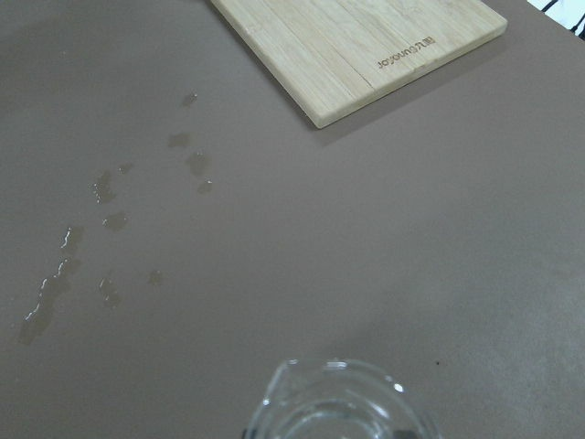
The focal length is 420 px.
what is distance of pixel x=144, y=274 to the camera I'd estimate 34 cm.
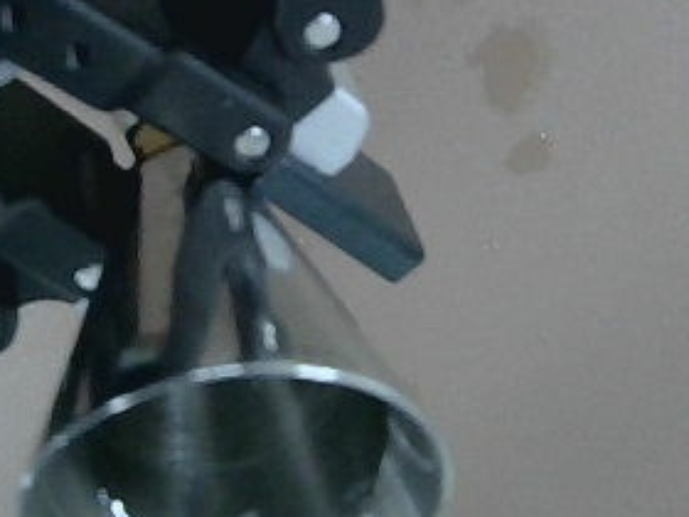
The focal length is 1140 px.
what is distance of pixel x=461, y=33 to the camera I'd estimate 33 cm.
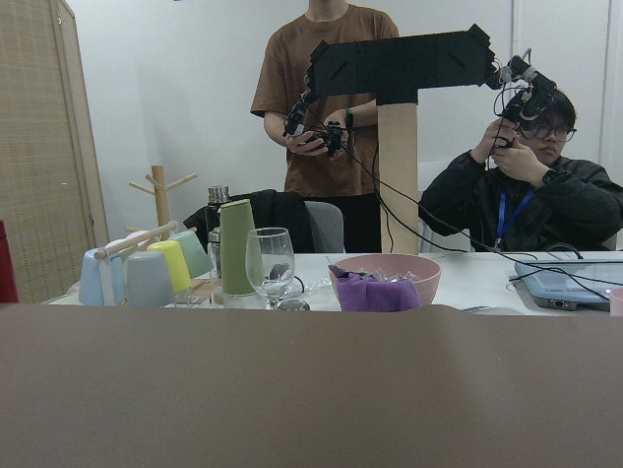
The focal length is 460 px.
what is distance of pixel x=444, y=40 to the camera I'd estimate 105 cm.
